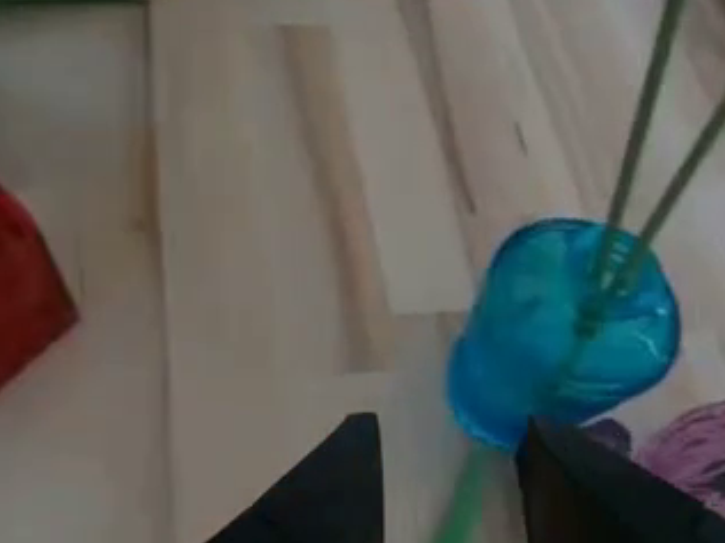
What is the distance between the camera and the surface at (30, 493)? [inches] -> The surface at (30, 493) sits about 10 inches away.
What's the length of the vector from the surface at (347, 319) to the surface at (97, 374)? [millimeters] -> 102 millimeters
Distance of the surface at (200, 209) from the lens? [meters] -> It's 0.33 meters away.
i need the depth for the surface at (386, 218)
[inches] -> Looks like 14 inches.
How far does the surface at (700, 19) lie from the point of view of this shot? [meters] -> Its depth is about 0.49 meters.
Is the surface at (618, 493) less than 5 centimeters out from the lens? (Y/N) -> N
